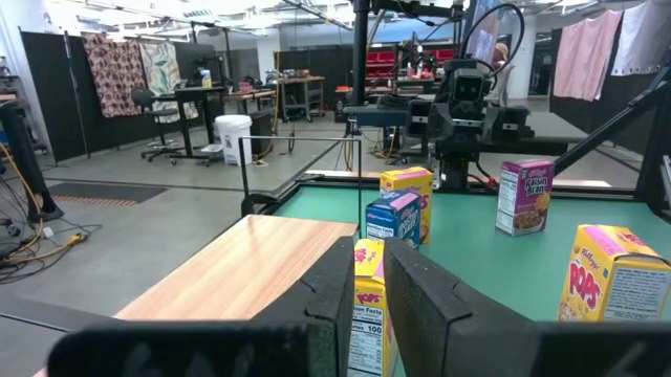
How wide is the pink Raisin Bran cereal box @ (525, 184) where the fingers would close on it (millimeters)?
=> 82 mm
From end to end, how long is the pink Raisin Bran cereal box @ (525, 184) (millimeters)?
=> 125 mm
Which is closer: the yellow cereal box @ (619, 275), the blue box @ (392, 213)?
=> the yellow cereal box
